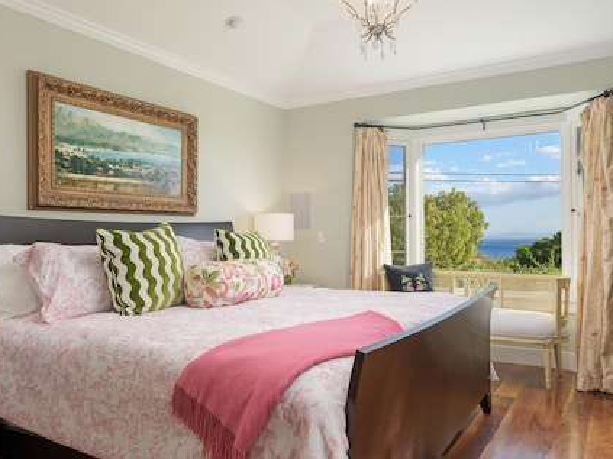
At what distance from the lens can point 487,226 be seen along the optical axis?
4.89m

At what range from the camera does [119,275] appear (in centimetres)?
267

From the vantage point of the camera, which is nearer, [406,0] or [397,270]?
[406,0]

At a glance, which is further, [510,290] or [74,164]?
[510,290]

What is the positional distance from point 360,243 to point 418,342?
2872mm

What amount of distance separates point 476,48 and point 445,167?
1.33m

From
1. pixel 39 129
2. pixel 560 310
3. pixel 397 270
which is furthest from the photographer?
pixel 397 270

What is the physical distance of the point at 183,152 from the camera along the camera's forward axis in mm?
4118

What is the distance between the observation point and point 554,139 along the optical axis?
14.7ft

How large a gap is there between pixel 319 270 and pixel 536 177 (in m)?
2.26

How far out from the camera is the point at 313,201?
5.15 meters

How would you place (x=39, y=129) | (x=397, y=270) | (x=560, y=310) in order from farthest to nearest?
(x=397, y=270) > (x=560, y=310) > (x=39, y=129)

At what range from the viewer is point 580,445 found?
267 centimetres

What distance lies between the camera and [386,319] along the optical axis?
2.41 m

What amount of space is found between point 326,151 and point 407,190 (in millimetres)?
914

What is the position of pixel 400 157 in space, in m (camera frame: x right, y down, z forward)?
(0.97, -0.74, 5.13)

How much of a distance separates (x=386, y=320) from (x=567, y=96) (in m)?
2.79

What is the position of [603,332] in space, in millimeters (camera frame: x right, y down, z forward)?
(2202, 763, 3627)

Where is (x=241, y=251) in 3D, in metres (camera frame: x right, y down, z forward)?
(-0.46, 0.16, 3.64)

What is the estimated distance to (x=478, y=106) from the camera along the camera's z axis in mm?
4323

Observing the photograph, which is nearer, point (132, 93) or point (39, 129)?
point (39, 129)

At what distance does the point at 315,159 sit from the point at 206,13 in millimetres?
1853

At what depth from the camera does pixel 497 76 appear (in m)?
4.20
